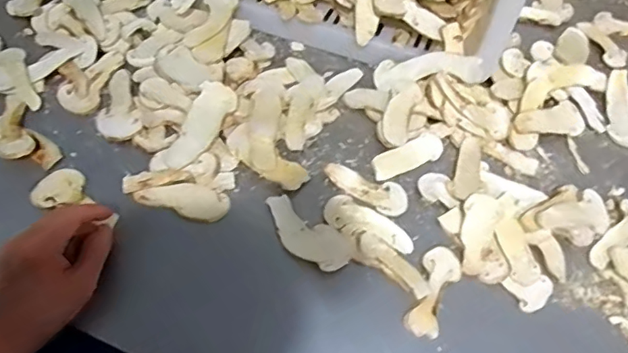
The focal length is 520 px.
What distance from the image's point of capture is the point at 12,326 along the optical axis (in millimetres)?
394

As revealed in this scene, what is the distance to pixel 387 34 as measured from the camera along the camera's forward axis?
569 millimetres

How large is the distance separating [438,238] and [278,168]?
165 millimetres

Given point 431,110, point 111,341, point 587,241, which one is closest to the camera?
point 111,341

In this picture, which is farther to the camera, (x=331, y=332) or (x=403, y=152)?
(x=403, y=152)

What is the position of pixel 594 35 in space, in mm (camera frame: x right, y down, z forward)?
(329, -165, 606)

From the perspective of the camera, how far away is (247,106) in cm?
52.4

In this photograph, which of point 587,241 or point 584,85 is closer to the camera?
point 587,241

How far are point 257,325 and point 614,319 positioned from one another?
0.308m

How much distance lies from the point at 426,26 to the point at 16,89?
1.389ft

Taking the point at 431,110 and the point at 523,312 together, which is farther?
the point at 431,110

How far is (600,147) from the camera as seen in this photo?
1.758 feet

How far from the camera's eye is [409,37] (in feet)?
1.852

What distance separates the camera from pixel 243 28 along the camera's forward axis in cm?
57.2

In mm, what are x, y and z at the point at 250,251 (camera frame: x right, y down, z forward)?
(-57, 67, 463)

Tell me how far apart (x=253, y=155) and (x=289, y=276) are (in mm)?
122

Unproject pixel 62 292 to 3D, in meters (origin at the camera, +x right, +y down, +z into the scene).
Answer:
(-0.197, 0.091, 0.405)

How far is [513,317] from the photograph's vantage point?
44.5 cm

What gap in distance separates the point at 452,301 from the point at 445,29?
0.885ft

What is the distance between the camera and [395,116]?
0.523 metres

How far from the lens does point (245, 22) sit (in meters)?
0.575

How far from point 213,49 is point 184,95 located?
0.061m

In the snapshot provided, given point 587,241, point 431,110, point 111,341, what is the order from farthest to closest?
point 431,110 → point 587,241 → point 111,341
